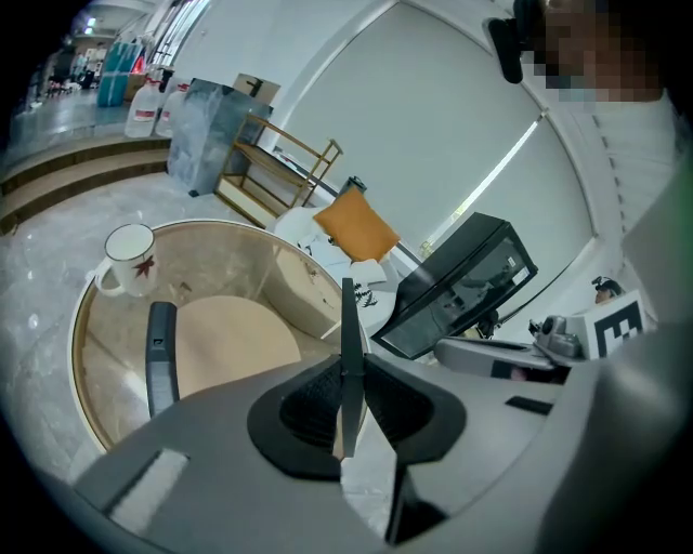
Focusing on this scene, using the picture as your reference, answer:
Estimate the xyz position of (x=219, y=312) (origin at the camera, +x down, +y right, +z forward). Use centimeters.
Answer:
(11.8, -40.4, 42.3)

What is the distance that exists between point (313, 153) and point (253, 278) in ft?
2.57

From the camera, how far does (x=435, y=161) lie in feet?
3.49

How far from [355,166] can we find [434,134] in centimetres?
69.3

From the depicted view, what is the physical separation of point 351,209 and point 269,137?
1034 millimetres

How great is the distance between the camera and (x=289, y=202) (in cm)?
124.4

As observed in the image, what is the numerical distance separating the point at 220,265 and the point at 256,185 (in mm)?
1133

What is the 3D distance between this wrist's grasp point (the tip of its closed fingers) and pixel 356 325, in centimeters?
2.2

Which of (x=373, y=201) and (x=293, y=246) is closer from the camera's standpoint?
(x=293, y=246)

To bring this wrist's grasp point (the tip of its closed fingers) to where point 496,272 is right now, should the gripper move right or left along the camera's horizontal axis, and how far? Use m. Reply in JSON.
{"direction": "right", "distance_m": 0.728}

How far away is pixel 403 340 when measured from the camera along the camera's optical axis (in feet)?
3.22

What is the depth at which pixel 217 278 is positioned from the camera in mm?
417

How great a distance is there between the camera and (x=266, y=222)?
40.76 inches

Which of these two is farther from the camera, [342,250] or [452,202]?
[452,202]

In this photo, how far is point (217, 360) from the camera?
0.34m

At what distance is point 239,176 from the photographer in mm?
1083

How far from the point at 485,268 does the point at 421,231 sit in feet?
2.63

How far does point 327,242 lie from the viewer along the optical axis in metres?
1.02

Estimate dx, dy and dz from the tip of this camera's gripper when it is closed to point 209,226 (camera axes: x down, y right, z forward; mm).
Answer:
(-174, -362, 221)

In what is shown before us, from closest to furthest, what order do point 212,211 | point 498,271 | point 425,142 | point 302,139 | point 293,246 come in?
point 293,246
point 498,271
point 212,211
point 425,142
point 302,139

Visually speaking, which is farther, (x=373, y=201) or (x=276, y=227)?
(x=373, y=201)

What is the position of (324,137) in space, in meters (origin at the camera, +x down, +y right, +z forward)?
(-1.140, -0.208, 1.119)

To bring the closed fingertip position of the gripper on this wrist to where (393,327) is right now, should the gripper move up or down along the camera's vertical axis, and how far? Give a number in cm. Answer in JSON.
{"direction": "down", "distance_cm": 26.7}

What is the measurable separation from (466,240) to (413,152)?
2.769 feet

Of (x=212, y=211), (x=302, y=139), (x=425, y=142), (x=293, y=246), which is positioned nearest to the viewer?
(x=293, y=246)

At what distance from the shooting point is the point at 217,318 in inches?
16.01

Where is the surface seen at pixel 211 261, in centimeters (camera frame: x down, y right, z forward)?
(-3.7, -38.6, 37.8)
